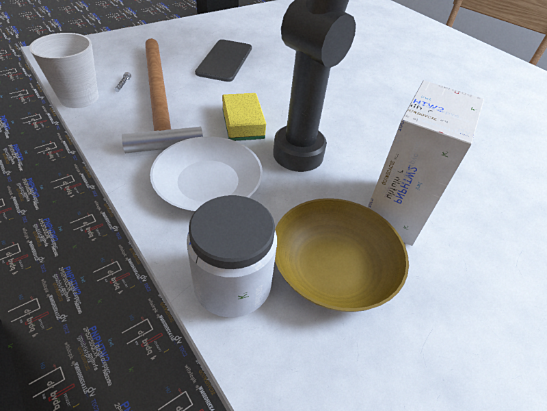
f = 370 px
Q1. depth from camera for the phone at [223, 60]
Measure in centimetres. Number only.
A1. 72.3

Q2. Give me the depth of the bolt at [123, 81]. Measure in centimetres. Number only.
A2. 64.4

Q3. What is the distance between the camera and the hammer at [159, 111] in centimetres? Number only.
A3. 56.2

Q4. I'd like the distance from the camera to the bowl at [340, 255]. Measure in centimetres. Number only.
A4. 43.4

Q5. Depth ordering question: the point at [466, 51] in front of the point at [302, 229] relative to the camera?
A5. No.

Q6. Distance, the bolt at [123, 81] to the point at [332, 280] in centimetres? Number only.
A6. 49.8

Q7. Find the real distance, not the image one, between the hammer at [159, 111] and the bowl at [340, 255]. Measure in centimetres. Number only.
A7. 34.4

